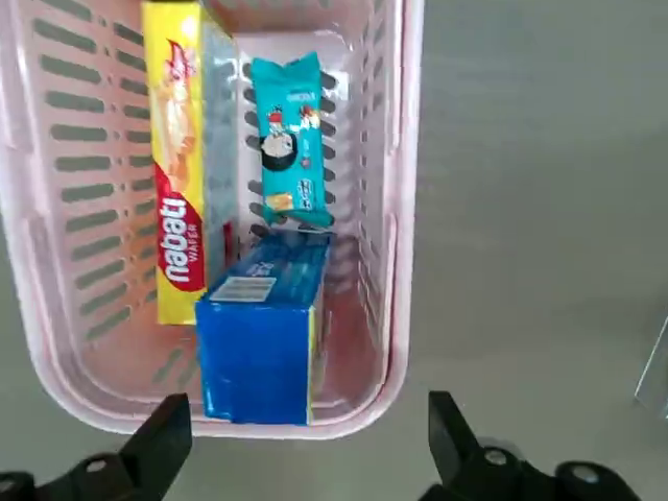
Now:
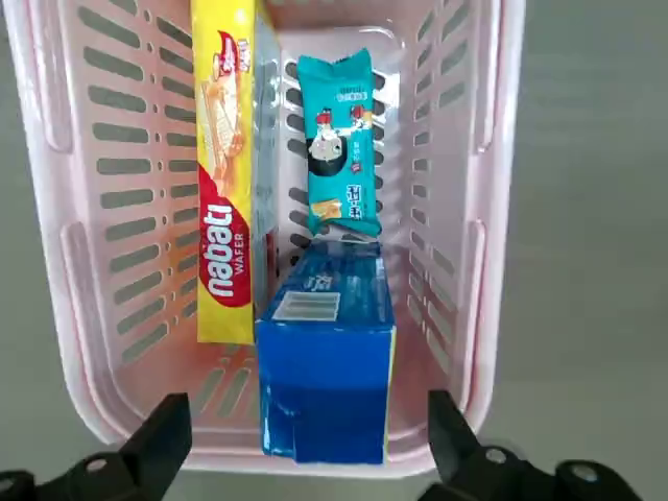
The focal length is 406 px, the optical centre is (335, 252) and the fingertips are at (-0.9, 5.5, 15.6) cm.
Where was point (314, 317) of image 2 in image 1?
[245, 298]
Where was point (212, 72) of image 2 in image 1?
[163, 77]
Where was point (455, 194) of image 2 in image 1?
[379, 190]
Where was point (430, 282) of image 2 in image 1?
[368, 268]
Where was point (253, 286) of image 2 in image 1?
[207, 272]
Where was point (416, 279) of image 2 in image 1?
[362, 265]
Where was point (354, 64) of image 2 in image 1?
[303, 66]
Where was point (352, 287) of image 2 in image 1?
[289, 272]
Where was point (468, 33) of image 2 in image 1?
[384, 48]
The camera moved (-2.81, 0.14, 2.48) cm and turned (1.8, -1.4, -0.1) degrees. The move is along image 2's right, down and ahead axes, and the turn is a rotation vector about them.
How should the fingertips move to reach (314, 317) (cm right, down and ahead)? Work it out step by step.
Match in image 1: (245, 298)
Lens distortion: small
With the camera's turn undone = (245, 298) rotated by (-1.8, 1.4, 0.1) degrees = (255, 311)
Parallax in x = 255 - 314 = -59 px
Pixels from centre = 255 - 335 = -80 px
Depth = (focal length * move right - pixels from centre * move ahead) / parallax = (406 * (-2.81) - (-80) * 2.48) / (-59) = (-1140.86 - (-198.4)) / (-59) = -942.46 / (-59) = 16.0 cm
Right of the camera = (x - centre x) * depth / focal length = (314 - 335) * 16.0 / 406 = -0.8 cm
Down from the camera = (y - centre y) * depth / focal length = (317 - 252) * 16.0 / 406 = 2.6 cm
Offset = (right, down, depth) - fingertips = (-0.8, 2.6, 16.0) - (-0.9, 5.5, 15.6) = (0.1, -2.9, 0.4) cm
Would the fingertips close on that exact spot? no
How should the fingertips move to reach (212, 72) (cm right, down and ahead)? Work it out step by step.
Match in image 1: (163, 77)
Lens distortion: small
With the camera's turn undone = (163, 77) rotated by (-1.8, 1.4, 0.1) degrees = (177, 93)
Parallax in x = 177 - 212 = -35 px
Pixels from centre = 177 - 335 = -158 px
Depth = (focal length * move right - pixels from centre * move ahead) / parallax = (406 * (-2.81) - (-158) * 2.48) / (-35) = (-1140.86 - (-391.84)) / (-35) = -749.02 / (-35) = 21.4 cm
Right of the camera ~ -6.6 cm
Down from the camera ~ -9.6 cm
Offset = (right, down, depth) - fingertips = (-6.6, -9.6, 21.4) - (-0.9, 5.5, 15.6) = (-5.7, -15.1, 5.8) cm
Would the fingertips close on that exact spot? no
